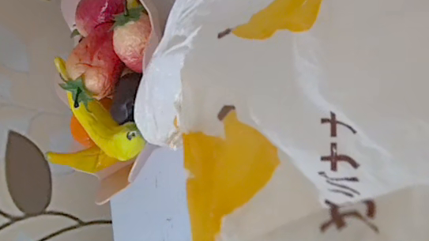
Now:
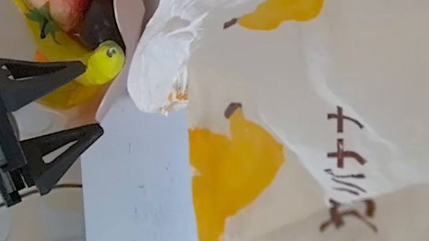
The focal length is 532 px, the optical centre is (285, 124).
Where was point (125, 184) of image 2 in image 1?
[153, 217]
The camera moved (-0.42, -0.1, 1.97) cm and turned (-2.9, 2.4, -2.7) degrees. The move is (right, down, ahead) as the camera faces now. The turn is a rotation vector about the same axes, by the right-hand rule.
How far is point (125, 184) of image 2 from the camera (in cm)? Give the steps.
In image 1: (153, 217)
Lens distortion: small, but non-square pixels can throw off triangulation
Estimated depth ≈ 62.3 cm
